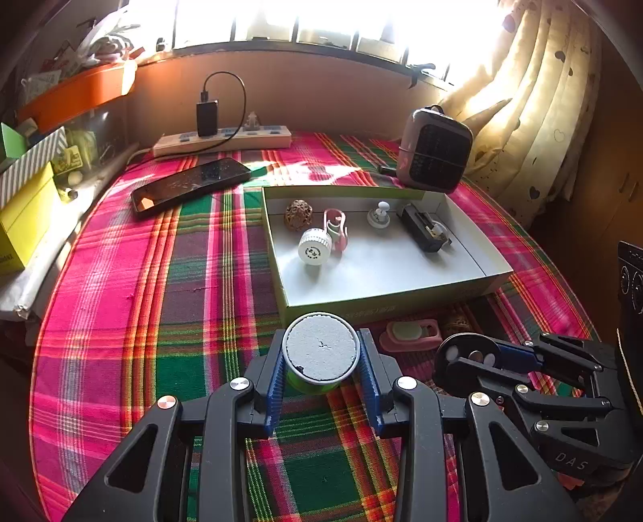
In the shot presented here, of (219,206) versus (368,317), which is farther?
(219,206)

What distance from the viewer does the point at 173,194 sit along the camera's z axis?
245mm

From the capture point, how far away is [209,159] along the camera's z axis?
0.349 m

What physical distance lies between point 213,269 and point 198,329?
0.191 feet

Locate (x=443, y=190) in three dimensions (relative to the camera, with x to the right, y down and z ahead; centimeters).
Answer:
(20.2, -13.6, 35.9)

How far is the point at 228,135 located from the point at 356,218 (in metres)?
0.283

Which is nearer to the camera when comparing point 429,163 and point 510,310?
point 510,310

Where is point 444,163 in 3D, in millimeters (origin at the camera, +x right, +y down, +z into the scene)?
(192, -171, 326)

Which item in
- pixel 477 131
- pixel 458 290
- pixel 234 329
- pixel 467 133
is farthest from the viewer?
pixel 477 131

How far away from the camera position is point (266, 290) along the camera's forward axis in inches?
7.53

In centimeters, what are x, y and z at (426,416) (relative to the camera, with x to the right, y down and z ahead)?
(3.2, 4.3, 6.1)

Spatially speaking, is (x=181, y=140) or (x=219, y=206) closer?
(x=219, y=206)

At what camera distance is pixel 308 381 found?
93 millimetres

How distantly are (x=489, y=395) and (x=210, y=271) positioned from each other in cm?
21.8

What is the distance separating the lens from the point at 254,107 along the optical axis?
459 mm

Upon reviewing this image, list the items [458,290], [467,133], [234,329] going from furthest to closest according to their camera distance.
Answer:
1. [467,133]
2. [458,290]
3. [234,329]

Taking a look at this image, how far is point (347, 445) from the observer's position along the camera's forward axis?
123 mm

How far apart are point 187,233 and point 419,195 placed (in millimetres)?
276

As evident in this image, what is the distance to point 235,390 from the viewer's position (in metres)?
0.074

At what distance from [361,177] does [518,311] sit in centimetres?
29.2

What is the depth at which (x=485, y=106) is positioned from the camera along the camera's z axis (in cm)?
42.4

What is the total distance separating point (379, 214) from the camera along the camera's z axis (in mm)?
256

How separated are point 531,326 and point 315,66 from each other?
62.4 cm
